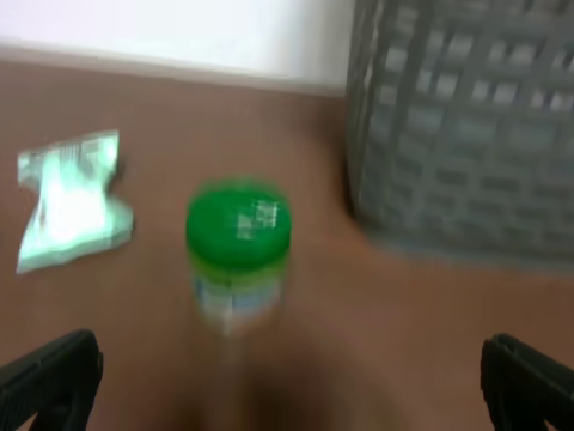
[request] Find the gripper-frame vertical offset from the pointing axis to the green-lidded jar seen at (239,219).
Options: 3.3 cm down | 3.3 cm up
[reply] 3.3 cm down
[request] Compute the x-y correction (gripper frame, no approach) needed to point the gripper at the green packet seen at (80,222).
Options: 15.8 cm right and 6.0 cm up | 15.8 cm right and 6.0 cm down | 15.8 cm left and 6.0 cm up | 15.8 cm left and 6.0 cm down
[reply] 15.8 cm left and 6.0 cm down
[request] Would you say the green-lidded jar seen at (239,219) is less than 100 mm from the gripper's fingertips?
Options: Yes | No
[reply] No
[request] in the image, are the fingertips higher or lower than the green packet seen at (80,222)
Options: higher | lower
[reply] lower
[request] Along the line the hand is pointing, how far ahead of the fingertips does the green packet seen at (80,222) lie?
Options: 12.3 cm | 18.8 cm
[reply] 18.8 cm
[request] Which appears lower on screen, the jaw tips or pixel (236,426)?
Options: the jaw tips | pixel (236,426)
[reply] pixel (236,426)
